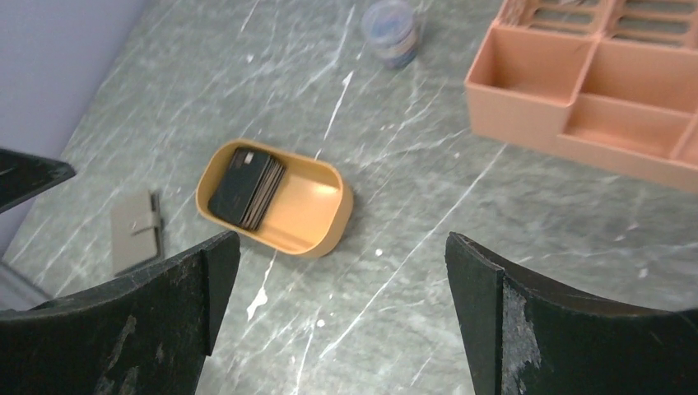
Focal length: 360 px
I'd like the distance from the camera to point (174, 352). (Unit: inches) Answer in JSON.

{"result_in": 4}

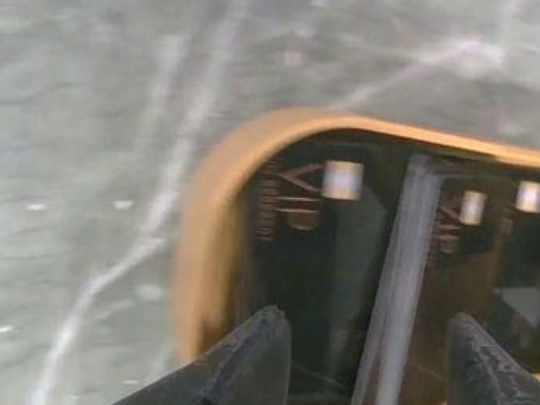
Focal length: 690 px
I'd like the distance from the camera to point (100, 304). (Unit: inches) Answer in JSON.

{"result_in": 9}

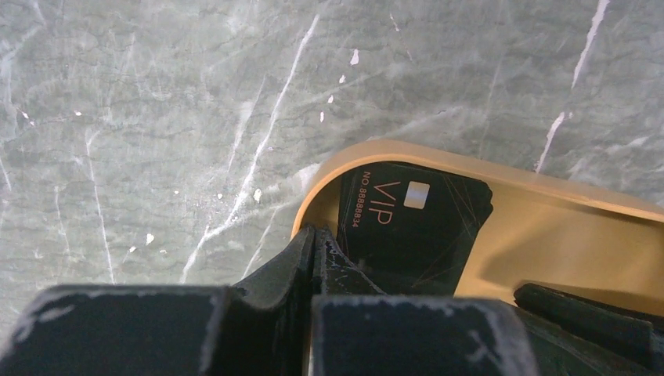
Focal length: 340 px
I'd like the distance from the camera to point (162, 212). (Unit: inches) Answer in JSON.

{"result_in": 7}

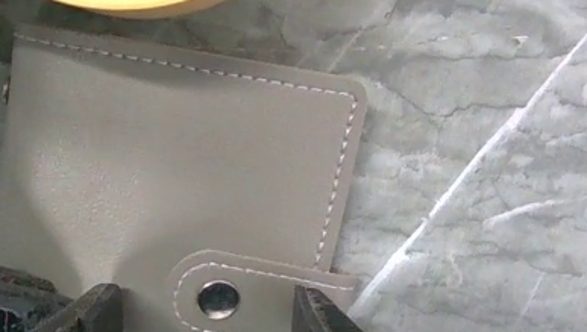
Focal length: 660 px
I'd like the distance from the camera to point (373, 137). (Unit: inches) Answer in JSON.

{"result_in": 6}

